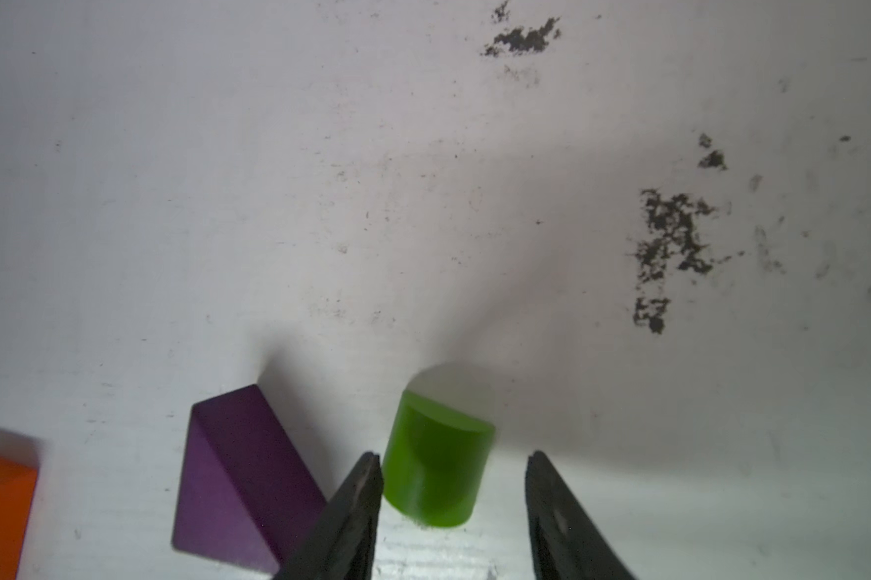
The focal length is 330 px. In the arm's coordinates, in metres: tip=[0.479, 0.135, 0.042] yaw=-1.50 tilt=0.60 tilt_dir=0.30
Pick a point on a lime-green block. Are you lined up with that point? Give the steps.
Lime-green block: pixel (435, 480)
Spot straight below the gripper: (460, 454)
Offset right in the picture ≈ -0.009 m
Offset up in the picture ≈ -0.007 m
Picture right, in the arm's axes = (cos(yaw), sin(yaw)) = (cos(-1.50), sin(-1.50)) = (0.071, -0.997)
Picture up, in the arm's axes = (-sin(yaw), cos(yaw)) = (0.997, 0.071)
Move = offset right × picture right + offset up × picture up = -0.009 × (0.071, -0.997) + (-0.007) × (0.997, 0.071) = (-0.008, 0.008) m
Target = tip + move = (0.479, 0.135) + (-0.008, 0.008) = (0.471, 0.143) m
Length of the move = √((-0.008)² + 0.008²) = 0.011 m
Lined up (within 0.02 m)? 0.011 < 0.02, so yes
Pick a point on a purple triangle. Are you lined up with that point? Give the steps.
Purple triangle: pixel (237, 464)
Spot straight below the gripper: (460, 454)
Offset right in the picture ≈ -0.070 m
Offset up in the picture ≈ -0.003 m
Picture right, in the arm's axes = (cos(yaw), sin(yaw)) = (cos(-1.50), sin(-1.50)) = (0.071, -0.997)
Picture up, in the arm's axes = (-sin(yaw), cos(yaw)) = (0.997, 0.071)
Move = offset right × picture right + offset up × picture up = -0.070 × (0.071, -0.997) + (-0.003) × (0.997, 0.071) = (-0.008, 0.070) m
Target = tip + move = (0.479, 0.135) + (-0.008, 0.070) = (0.471, 0.205) m
Length of the move = √((-0.008)² + 0.070²) = 0.070 m
Lined up (within 0.02 m)? 0.070 ≥ 0.02, so no
